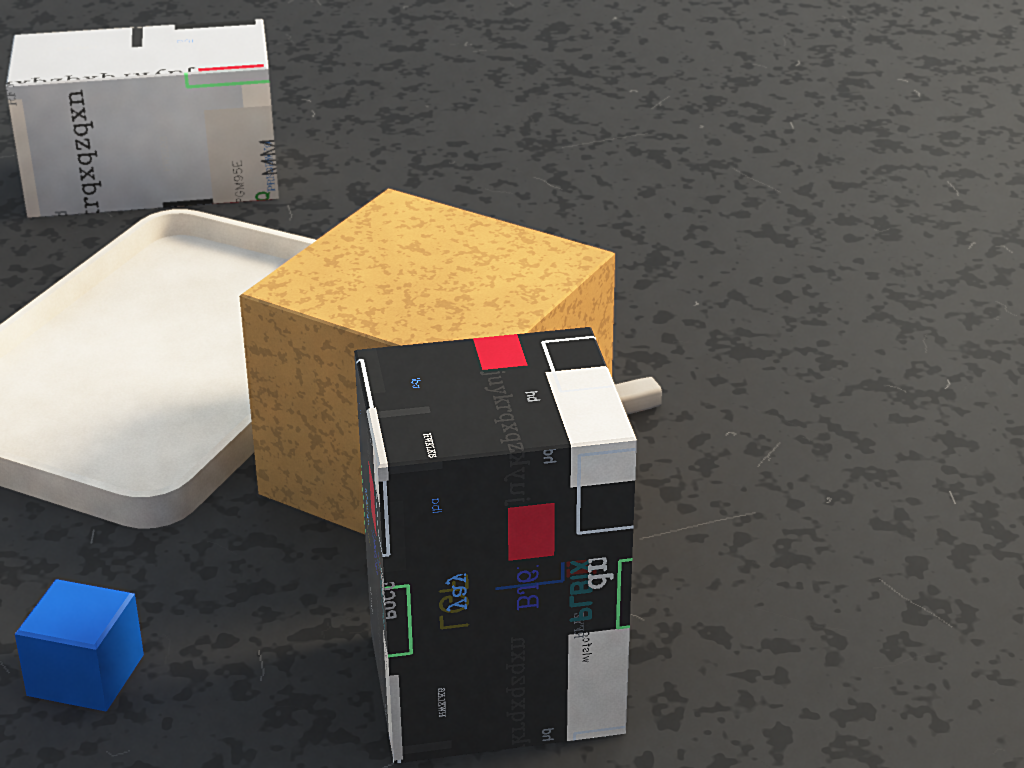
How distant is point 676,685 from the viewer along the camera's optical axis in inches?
25.71

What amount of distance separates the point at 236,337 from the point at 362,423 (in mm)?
244

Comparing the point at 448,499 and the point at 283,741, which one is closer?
the point at 448,499

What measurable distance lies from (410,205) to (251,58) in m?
0.207

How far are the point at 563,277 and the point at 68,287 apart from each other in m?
0.265

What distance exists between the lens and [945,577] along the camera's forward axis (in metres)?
0.700

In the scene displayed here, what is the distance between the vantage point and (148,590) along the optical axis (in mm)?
697

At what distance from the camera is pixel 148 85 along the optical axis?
905 millimetres

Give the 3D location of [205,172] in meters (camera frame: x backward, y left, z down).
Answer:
(-0.934, 0.150, -0.103)

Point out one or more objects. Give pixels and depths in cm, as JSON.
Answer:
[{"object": "box", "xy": [497, 540], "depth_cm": 57.9}, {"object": "tray", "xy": [137, 371], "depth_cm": 81.3}]

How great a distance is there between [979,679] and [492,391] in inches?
8.04

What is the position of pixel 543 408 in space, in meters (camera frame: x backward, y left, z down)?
(-0.580, -0.010, 0.007)

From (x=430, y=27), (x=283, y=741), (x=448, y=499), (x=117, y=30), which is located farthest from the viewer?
(x=430, y=27)

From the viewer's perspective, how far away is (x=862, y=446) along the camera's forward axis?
770 millimetres

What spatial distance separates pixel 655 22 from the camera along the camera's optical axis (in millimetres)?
1132

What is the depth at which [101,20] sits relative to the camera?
113.9cm

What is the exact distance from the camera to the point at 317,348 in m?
0.686

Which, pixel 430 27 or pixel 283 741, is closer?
pixel 283 741
